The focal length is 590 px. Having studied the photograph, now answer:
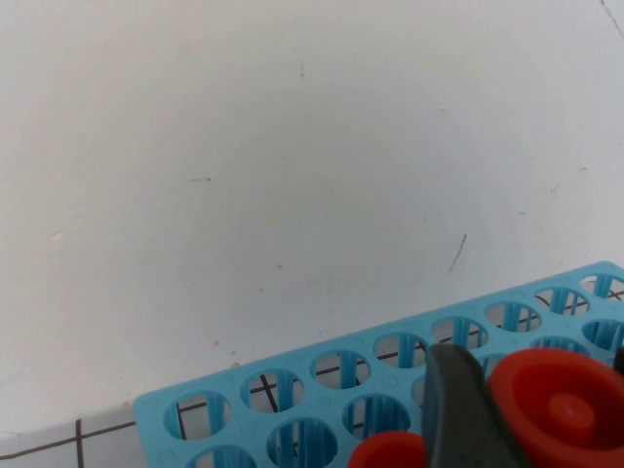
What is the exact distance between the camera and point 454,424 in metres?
0.083

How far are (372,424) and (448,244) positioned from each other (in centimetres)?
14.1

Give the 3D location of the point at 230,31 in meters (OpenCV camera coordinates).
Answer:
(-0.036, -0.088, 0.252)

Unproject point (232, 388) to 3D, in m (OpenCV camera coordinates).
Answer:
(-0.035, 0.063, 0.250)

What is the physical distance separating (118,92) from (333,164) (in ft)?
0.356

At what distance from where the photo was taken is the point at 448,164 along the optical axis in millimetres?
328

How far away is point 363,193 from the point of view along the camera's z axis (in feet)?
1.042

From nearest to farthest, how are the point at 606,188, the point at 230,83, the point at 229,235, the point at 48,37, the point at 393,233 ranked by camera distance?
the point at 48,37 < the point at 230,83 < the point at 229,235 < the point at 393,233 < the point at 606,188

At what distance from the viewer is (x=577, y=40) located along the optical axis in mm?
319

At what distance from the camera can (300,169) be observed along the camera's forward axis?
0.297 m

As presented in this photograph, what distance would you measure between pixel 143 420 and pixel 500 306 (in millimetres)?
188

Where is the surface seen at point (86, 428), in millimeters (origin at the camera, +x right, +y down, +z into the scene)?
(-125, 103, 328)

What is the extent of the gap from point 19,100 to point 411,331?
199 mm

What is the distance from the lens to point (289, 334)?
0.345 m

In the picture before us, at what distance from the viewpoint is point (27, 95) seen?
0.777 ft

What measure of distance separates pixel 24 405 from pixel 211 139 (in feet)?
0.558

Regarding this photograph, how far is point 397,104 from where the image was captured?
29.9 cm

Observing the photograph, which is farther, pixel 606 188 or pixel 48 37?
pixel 606 188

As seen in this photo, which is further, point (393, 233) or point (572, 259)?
point (572, 259)

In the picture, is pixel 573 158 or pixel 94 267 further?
pixel 573 158

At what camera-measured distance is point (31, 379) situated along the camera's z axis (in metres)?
0.303

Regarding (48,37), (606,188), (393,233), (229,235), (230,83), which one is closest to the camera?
(48,37)
